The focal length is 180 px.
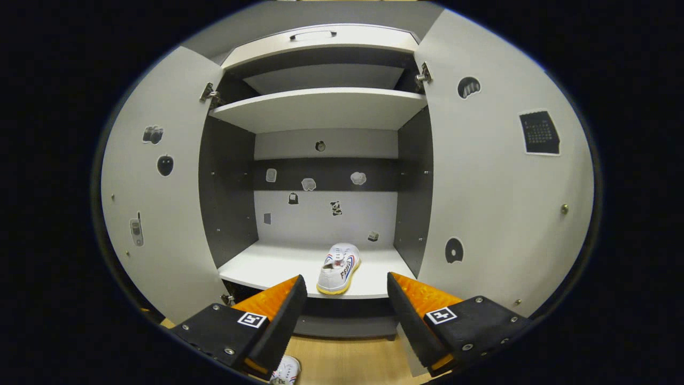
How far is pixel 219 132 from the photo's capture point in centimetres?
33.2

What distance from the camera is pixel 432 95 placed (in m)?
0.218

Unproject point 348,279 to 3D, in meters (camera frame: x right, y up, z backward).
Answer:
(0.012, -0.204, -0.327)

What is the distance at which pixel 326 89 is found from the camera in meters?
0.273

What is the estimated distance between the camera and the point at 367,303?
0.476m

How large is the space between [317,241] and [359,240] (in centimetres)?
14.7

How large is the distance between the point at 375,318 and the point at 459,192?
49.4 centimetres

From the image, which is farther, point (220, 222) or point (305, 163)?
point (305, 163)

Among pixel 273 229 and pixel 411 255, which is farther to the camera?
pixel 273 229

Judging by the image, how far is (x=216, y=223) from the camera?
0.349 metres

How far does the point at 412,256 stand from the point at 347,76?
2.042ft

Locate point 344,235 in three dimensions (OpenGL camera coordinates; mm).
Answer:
(5, -150, -572)

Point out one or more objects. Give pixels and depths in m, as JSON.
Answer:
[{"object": "back panel", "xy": [326, 208], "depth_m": 0.560}]

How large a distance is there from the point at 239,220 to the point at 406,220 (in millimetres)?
508

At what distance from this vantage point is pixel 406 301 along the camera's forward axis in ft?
0.314

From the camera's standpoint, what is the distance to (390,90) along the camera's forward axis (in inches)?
10.60

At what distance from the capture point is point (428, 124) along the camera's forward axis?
0.927 ft
